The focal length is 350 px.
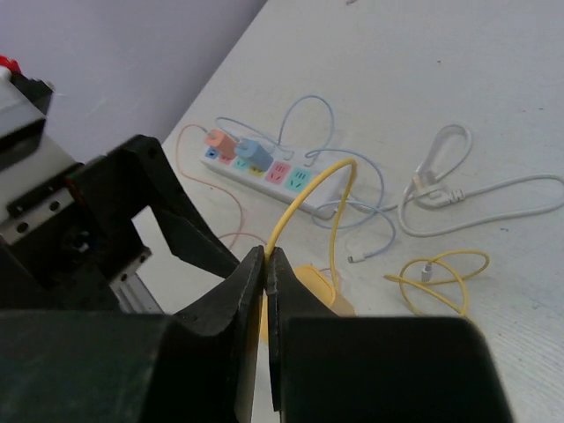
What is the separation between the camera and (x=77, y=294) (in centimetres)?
20.9

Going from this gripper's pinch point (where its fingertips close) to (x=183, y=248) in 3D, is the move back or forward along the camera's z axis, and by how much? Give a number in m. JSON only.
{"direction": "forward", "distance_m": 0.108}

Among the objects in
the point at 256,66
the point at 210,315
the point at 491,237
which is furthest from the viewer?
the point at 256,66

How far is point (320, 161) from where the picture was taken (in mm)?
471

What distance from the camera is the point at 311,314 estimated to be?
79 mm

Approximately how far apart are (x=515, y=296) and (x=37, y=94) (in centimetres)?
38.7

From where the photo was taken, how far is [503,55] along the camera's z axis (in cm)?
42.5

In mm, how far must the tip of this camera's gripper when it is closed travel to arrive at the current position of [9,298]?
125

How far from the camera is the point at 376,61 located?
53.8 cm

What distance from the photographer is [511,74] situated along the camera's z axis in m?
0.409

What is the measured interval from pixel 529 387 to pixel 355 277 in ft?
0.608

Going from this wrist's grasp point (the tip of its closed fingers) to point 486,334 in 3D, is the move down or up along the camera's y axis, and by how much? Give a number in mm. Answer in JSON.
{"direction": "down", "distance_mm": 92}

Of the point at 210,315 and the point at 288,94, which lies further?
the point at 288,94

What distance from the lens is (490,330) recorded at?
1.032ft

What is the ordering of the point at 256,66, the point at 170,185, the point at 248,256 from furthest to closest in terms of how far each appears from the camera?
the point at 256,66, the point at 170,185, the point at 248,256

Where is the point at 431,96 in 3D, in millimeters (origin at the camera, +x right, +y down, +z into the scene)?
(198, -160, 456)

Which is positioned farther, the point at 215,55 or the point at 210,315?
the point at 215,55

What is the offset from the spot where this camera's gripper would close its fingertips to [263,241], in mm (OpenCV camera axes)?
(-22, 19, 358)

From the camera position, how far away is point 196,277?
0.549m

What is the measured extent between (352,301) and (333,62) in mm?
414

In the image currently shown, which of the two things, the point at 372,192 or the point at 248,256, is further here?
the point at 372,192

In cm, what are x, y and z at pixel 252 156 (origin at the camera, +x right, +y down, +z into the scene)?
(-4.3, -8.6, 49.3)

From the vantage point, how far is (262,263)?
0.406 ft

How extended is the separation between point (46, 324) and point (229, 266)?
214mm

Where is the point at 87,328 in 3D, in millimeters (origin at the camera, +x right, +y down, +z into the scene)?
(-19, 11, 34)

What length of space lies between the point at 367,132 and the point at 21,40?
2.030ft

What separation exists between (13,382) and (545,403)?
365 mm
